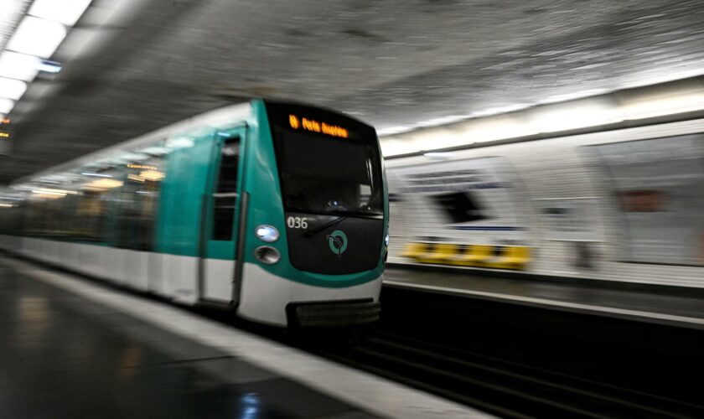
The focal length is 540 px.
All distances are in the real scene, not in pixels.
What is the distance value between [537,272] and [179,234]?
8713 millimetres

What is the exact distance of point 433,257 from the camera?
49.4 ft

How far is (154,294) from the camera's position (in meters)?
7.59

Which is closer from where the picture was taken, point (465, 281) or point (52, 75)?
point (52, 75)

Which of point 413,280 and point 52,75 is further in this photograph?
point 413,280

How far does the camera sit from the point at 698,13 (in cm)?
559

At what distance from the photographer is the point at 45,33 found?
24.7 feet

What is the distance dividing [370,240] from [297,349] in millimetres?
1757

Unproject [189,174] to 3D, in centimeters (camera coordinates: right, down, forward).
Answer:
(-201, -43, 667)

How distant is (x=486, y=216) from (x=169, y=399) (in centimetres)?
1125

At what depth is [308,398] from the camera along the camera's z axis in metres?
3.49

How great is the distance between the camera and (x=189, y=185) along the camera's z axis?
663cm

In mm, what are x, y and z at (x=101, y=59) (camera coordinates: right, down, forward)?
(-4014, -2414, 8633)

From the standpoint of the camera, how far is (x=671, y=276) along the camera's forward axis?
32.9 ft

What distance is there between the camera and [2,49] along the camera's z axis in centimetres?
830

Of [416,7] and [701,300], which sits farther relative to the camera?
[701,300]

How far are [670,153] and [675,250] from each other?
186 centimetres

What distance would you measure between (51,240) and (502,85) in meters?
12.9

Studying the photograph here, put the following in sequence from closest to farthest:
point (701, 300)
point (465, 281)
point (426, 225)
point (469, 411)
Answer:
point (469, 411) < point (701, 300) < point (465, 281) < point (426, 225)

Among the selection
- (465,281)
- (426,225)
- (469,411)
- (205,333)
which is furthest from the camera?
(426,225)

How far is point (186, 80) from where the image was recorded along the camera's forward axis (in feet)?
31.6

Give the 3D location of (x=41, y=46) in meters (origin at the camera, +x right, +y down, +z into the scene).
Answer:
(-4.63, -2.43, 8.02)

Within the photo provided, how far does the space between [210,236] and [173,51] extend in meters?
3.54
